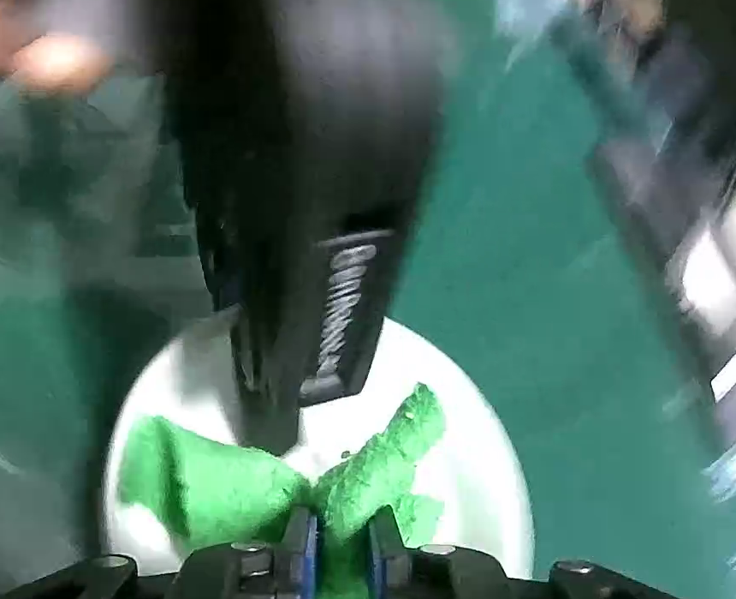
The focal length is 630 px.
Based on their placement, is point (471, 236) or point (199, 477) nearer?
point (199, 477)

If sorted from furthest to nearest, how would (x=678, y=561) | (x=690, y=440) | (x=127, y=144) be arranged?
(x=690, y=440), (x=678, y=561), (x=127, y=144)

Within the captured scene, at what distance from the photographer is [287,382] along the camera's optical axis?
119 mm

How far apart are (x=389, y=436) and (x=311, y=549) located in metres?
0.037

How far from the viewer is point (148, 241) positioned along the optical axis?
20.4cm

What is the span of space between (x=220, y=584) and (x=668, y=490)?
0.917ft

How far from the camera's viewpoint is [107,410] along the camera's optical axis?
0.170 meters

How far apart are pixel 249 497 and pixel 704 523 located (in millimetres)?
270

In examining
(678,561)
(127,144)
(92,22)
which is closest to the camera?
(92,22)

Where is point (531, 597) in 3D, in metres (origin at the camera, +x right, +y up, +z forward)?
(0.025, -0.044, 0.085)

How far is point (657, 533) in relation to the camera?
0.271 meters

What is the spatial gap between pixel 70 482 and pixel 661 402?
0.295 metres

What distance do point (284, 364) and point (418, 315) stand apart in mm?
142

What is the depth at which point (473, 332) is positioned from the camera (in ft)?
0.869

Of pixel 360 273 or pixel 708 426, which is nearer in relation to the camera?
pixel 360 273

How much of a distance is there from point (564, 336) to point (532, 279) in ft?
0.103

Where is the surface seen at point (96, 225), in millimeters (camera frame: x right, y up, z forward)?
(-89, 26, 197)

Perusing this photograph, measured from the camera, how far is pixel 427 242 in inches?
10.87

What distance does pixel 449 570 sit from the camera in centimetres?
9.1

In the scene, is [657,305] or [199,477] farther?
[657,305]

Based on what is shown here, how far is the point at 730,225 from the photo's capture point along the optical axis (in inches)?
18.65

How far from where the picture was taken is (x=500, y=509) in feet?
0.506

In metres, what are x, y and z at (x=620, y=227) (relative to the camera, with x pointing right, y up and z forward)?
(0.161, 0.049, 0.385)
